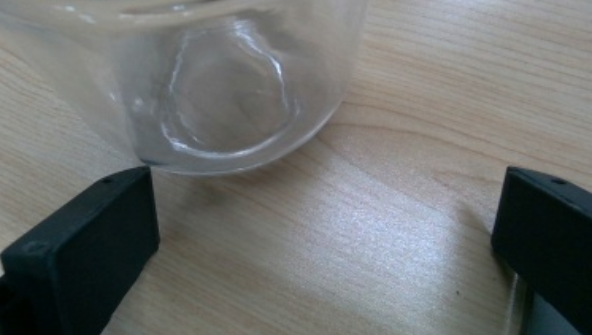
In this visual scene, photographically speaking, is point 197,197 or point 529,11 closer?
point 197,197

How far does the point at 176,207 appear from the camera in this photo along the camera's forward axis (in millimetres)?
105

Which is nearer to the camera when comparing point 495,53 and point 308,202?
point 308,202

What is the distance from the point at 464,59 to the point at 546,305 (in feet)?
0.283

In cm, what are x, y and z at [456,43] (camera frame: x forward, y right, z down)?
(13.2, 6.2, -4.8)

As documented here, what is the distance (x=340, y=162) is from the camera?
0.364 feet

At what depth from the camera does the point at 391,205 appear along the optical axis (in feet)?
0.345

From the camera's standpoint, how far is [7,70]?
0.126 metres

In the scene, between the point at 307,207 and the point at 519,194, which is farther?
the point at 307,207

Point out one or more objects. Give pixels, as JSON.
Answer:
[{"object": "jar", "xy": [219, 70]}]

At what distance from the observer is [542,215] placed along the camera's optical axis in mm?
74

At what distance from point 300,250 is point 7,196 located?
0.303ft

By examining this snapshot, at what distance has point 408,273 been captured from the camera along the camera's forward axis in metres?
0.097

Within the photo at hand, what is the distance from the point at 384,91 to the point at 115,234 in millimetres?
96

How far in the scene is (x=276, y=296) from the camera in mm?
94

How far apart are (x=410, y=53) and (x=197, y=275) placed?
0.108m

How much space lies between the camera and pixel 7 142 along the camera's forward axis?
4.45 inches

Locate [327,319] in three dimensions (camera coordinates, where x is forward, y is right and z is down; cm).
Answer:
(9.2, 0.8, 4.0)
